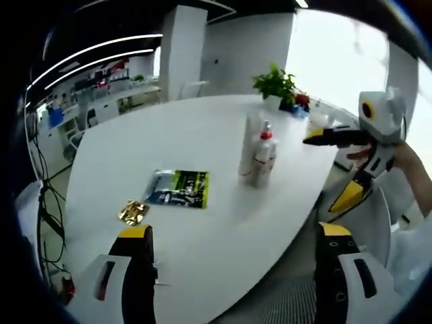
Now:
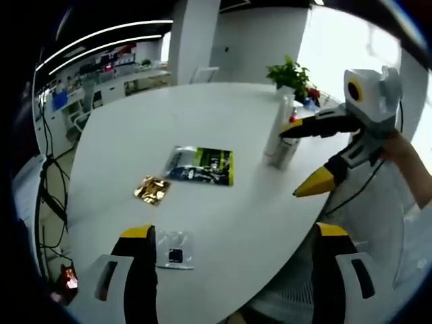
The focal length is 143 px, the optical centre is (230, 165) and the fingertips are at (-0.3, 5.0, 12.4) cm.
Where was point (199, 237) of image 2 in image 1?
[174, 258]
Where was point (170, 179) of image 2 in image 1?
[149, 203]
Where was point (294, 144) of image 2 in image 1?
[269, 162]
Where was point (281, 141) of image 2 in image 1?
[253, 160]
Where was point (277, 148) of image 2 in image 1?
[251, 167]
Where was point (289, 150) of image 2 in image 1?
[264, 168]
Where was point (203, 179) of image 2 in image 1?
[178, 202]
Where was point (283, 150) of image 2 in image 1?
[257, 168]
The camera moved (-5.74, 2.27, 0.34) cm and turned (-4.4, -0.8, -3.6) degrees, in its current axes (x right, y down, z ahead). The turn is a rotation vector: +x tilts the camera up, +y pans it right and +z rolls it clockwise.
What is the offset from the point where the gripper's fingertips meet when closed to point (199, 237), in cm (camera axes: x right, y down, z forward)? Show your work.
In image 1: (174, 258)
Lens distortion: too large to triangulate
Depth by eye ≈ 20.8 cm
Right of the camera ≈ -5.0 cm
Down from the camera ≈ 11.7 cm
Offset = (right, down, depth) - fingertips = (-5.0, 11.7, 20.8) - (-0.3, 5.0, 12.4) = (-4.7, 6.7, 8.4) cm
Would closing now pinch that exact spot? no
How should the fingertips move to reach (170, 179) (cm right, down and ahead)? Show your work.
In image 1: (149, 203)
Lens distortion: too large to triangulate
Depth by eye ≈ 28.7 cm
Right of the camera ≈ -12.8 cm
Down from the camera ≈ 2.9 cm
Offset = (right, down, depth) - fingertips = (-12.8, 2.9, 28.7) - (-0.3, 5.0, 12.4) = (-12.5, -2.1, 16.3) cm
Would closing now pinch that exact spot? no
